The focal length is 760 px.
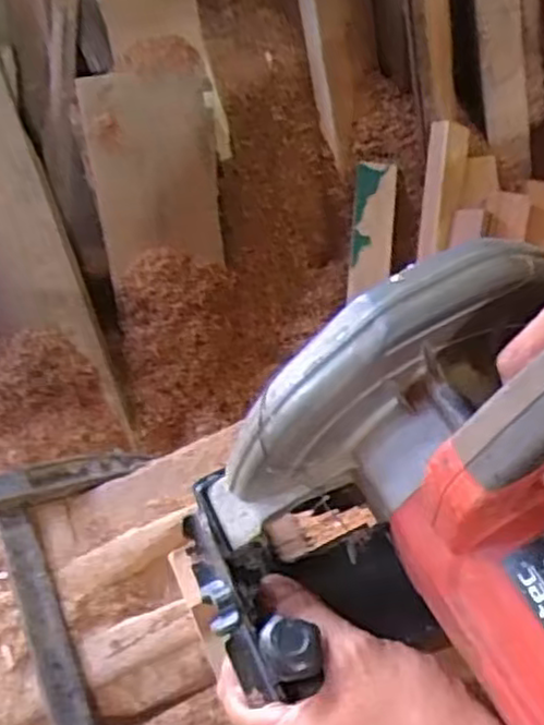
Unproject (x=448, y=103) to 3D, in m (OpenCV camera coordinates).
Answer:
(0.303, -0.446, 1.293)

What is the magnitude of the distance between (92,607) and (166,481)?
0.425 feet

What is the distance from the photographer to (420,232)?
133.0 cm

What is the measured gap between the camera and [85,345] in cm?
130.2

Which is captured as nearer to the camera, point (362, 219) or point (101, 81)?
point (101, 81)

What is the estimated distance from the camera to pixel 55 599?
0.625 m

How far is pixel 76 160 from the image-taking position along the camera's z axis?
48.43 inches

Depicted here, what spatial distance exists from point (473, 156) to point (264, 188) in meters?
0.378

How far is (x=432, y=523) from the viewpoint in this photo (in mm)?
332

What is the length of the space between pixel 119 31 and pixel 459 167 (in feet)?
2.012

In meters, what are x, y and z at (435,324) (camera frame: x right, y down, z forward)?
(0.070, -0.016, 0.326)

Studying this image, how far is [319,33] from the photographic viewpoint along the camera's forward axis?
1.284m

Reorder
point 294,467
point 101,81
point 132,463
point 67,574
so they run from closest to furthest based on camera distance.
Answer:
1. point 294,467
2. point 67,574
3. point 132,463
4. point 101,81

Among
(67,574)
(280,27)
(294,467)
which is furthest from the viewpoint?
(280,27)

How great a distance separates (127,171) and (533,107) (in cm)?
72.9

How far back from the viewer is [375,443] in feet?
1.175

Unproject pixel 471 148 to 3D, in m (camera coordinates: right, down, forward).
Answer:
(0.354, -0.379, 1.335)

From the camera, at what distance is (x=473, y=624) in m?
0.318

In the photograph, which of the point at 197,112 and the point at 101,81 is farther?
the point at 197,112

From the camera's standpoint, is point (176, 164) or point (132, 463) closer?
point (132, 463)

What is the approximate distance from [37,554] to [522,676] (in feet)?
1.481

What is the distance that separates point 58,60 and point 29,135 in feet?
0.415

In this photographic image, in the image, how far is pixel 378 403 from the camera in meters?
0.350
